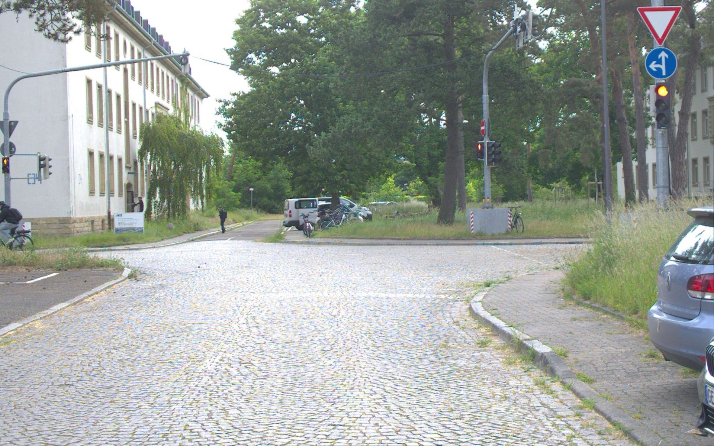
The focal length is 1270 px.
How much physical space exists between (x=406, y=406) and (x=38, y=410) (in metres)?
2.76

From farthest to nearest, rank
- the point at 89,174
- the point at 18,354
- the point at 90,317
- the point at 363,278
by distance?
the point at 89,174, the point at 363,278, the point at 90,317, the point at 18,354

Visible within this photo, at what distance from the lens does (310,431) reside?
847 cm

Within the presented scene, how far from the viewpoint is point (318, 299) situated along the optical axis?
63.6ft

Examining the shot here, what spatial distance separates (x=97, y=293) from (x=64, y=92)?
1409 inches

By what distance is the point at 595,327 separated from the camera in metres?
13.8

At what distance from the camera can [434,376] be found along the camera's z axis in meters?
11.0

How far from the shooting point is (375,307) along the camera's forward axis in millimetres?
18209

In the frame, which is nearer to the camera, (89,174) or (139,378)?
(139,378)

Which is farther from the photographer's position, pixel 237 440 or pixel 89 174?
pixel 89 174

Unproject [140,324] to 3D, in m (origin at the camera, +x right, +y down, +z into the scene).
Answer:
(-2.74, 1.35, 16.30)

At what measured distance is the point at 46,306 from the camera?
1977cm

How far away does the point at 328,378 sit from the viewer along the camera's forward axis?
1092 cm

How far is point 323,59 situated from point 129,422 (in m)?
55.1

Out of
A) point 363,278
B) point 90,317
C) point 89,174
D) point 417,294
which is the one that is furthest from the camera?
point 89,174

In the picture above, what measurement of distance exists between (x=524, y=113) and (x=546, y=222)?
564 cm

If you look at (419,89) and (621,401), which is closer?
(621,401)

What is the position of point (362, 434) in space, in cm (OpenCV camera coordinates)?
(5, 139, 822)

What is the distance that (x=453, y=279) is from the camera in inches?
958

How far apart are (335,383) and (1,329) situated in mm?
7520

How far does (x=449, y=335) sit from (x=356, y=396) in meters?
4.75

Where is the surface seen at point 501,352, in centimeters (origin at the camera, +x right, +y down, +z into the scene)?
(150, 136, 1299)

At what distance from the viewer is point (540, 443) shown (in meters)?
8.09
